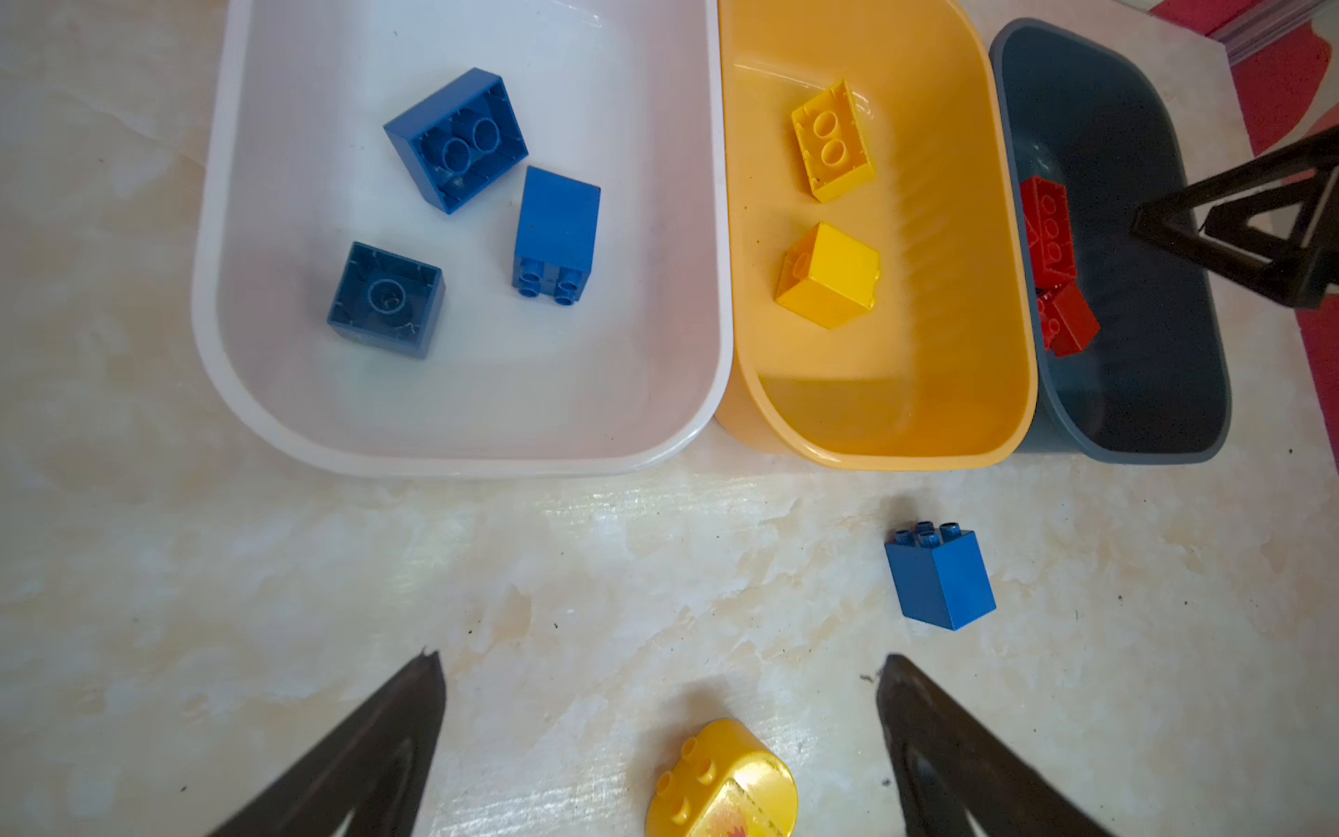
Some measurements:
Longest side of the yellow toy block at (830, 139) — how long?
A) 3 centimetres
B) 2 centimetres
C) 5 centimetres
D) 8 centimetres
C
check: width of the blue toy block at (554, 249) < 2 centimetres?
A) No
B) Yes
A
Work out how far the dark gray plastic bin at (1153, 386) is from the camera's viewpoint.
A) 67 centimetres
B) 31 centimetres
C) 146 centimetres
B
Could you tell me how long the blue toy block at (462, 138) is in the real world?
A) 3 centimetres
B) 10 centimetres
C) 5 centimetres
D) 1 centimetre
C
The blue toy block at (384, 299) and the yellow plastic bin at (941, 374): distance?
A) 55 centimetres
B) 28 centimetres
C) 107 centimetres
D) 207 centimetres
B
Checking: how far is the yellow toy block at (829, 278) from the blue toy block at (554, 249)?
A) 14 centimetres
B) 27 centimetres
A
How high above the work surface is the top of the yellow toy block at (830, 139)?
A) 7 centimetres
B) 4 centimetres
B
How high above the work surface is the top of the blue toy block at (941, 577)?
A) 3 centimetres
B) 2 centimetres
A
